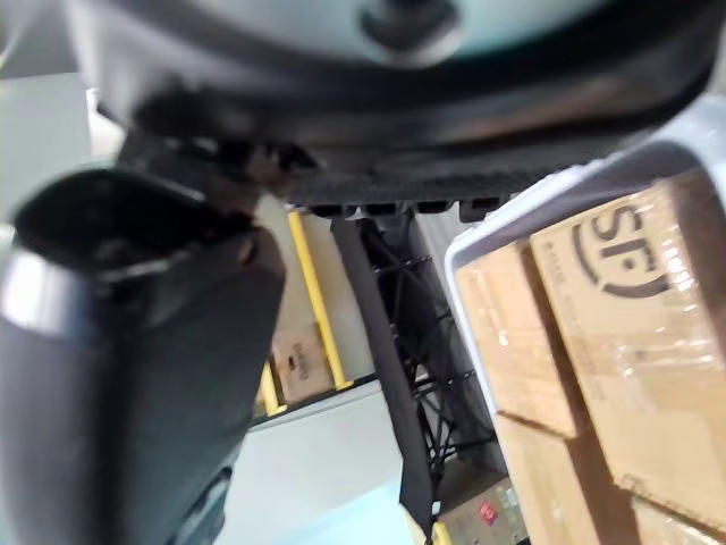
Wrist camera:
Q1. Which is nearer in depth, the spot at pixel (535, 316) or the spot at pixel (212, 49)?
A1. The spot at pixel (212, 49)

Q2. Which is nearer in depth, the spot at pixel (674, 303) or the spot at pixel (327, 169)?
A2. The spot at pixel (327, 169)

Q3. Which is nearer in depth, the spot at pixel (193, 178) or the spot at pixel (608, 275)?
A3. The spot at pixel (193, 178)

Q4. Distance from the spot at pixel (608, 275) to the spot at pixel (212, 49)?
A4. 33.3 centimetres

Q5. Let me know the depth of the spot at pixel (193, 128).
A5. 5.2 centimetres

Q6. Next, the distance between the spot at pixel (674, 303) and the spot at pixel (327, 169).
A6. 29.5 centimetres

